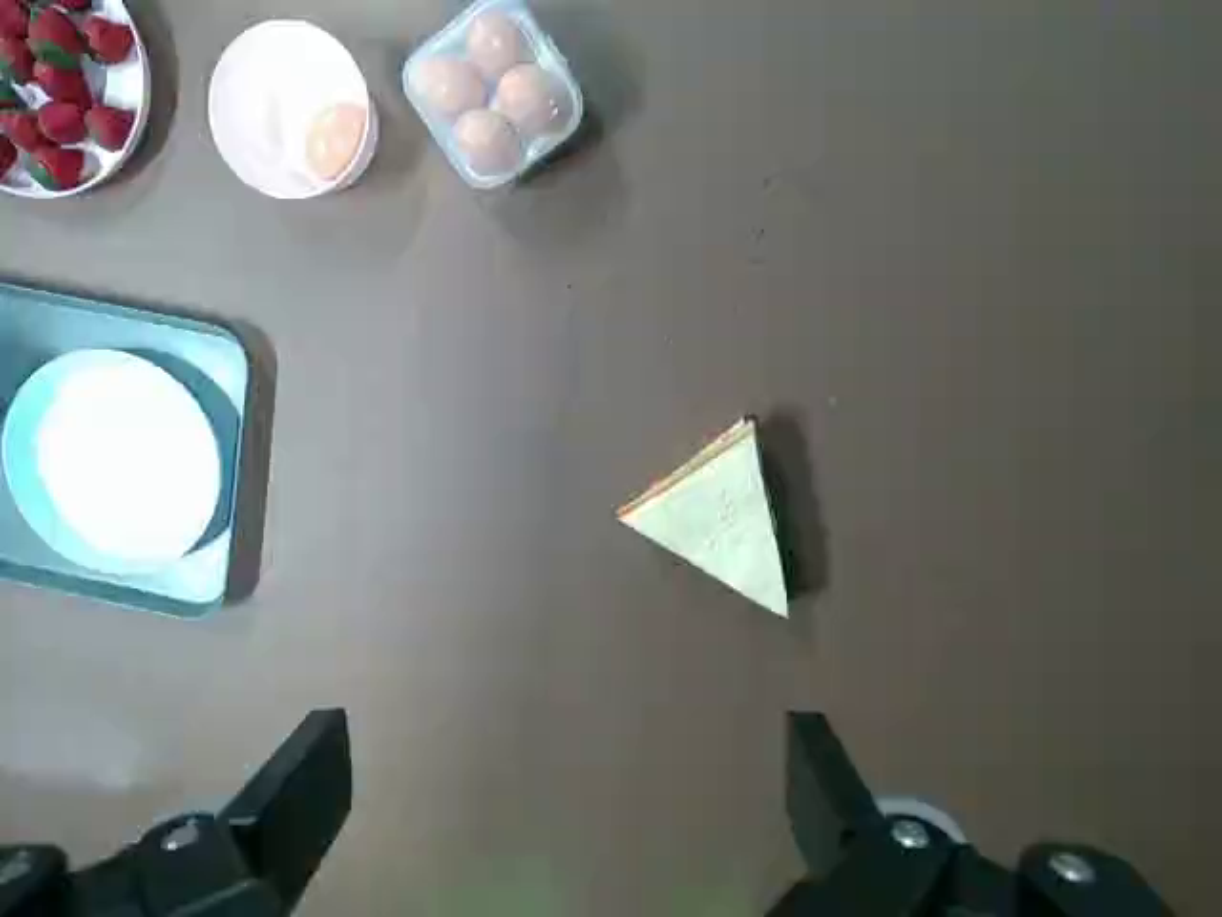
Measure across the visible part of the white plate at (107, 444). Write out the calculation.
Real size ≈ 18.5 cm
Opposite edges: (110, 350), (110, 572)
Size in the image = 572 - 350 = 222 px
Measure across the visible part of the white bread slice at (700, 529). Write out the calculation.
Real size ≈ 9.0 cm
Opposite edges: (649, 539), (771, 516)
Size in the image = sqrt((771 - 649)^2 + (539 - 516)^2) = 124 px
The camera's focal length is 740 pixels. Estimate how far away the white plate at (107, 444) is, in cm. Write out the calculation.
Distance from the camera = focal length * real size / size in the image = 740 * 18.5 / 222 = 61.7 cm
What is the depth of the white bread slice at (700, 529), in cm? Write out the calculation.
Distance from the camera = focal length * real size / size in the image = 740 * 9.0 / 124 = 53.7 cm
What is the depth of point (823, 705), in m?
0.61
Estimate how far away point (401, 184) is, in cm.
56.1
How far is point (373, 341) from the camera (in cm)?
58.4
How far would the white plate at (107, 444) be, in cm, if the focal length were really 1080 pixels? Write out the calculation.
Distance from the camera = focal length * real size / size in the image = 1080 * 18.5 / 222 = 90.0 cm
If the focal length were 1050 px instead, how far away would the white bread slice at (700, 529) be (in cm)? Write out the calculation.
Distance from the camera = focal length * real size / size in the image = 1050 * 9.0 / 124 = 76.2 cm
